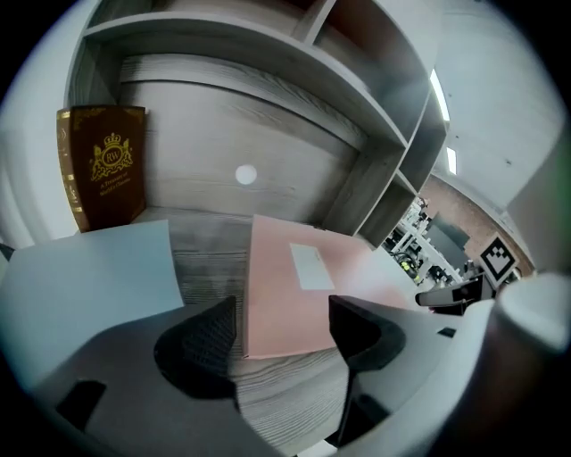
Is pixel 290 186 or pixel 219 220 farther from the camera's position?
pixel 290 186

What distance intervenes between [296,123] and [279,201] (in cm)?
20.3

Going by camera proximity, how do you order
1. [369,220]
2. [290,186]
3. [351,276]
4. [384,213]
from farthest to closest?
[369,220] > [384,213] > [290,186] > [351,276]

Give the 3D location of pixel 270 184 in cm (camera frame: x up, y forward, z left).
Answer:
(12.0, 33.6, 3.3)

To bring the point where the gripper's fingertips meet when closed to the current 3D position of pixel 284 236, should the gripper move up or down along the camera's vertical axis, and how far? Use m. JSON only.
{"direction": "up", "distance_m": 0.042}

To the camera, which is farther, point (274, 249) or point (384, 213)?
point (384, 213)

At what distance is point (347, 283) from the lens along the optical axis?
0.580 ft

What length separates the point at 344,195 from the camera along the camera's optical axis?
1.309 ft

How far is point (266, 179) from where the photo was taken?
1.064ft

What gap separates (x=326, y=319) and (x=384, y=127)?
384mm

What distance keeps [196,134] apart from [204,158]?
0.173 ft

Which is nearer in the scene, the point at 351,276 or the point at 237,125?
the point at 351,276

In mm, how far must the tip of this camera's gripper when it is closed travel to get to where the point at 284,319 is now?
46

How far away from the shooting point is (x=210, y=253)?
0.23m

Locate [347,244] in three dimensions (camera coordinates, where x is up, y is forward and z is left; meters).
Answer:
(-0.032, 0.300, -0.151)

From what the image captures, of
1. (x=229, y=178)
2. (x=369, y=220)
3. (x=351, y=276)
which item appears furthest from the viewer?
(x=369, y=220)

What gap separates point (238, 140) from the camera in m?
0.24

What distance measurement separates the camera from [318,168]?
0.35 metres

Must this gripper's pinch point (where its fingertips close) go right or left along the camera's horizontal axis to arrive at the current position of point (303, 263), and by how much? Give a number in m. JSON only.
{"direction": "right", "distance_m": 0.023}

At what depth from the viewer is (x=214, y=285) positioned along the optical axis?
0.19 meters

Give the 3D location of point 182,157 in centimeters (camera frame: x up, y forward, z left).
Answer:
(15.3, 22.1, 21.1)

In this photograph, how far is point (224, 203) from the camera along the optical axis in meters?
0.33

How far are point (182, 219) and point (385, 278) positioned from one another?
16.70 inches

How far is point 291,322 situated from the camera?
0.421ft

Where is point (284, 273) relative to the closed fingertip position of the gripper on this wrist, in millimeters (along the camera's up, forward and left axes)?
(-5, 67, 7)

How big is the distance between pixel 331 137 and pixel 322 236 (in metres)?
0.26

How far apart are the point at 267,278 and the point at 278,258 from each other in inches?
1.59
